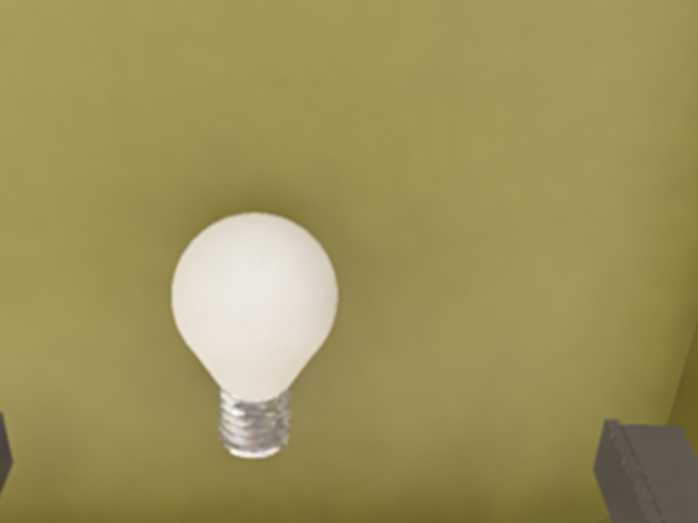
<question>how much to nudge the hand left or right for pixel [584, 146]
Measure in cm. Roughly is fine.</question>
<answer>That's 5 centimetres right.</answer>
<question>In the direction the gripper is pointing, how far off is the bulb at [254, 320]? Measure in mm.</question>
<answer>I'd say 10 millimetres.</answer>
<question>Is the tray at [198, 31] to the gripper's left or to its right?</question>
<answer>Left, judging by the image.</answer>
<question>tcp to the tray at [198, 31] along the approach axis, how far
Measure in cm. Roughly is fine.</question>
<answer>That'd be 4 centimetres.</answer>
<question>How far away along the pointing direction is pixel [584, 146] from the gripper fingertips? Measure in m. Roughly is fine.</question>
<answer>0.04 metres ahead.</answer>
